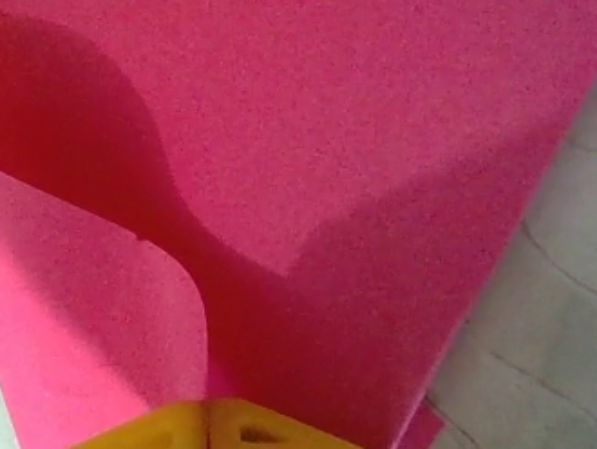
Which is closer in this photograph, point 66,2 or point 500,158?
point 500,158

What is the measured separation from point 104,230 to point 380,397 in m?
0.048

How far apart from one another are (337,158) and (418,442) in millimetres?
35

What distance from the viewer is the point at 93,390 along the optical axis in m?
0.113

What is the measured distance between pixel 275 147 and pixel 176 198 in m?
0.018

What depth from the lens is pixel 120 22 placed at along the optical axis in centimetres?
9.7

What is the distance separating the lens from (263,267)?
9.1 cm

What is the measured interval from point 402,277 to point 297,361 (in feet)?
0.059

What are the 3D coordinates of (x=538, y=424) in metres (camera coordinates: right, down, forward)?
(0.025, 0.021, 0.081)

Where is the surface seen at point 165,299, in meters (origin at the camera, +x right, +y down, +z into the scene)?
(-0.019, 0.011, 0.101)

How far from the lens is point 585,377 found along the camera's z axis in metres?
0.077

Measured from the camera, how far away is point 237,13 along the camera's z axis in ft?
0.283

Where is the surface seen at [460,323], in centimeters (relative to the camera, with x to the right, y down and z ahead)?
(1.7, 1.1, 8.2)

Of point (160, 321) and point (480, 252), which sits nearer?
point (480, 252)

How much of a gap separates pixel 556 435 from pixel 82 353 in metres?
0.070

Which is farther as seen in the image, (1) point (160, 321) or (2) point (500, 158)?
(1) point (160, 321)

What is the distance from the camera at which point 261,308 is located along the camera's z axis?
92 millimetres

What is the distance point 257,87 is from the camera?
8.7cm

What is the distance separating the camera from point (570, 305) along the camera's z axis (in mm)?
76

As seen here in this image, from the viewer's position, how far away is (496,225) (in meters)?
0.077

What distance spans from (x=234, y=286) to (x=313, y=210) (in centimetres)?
1.6
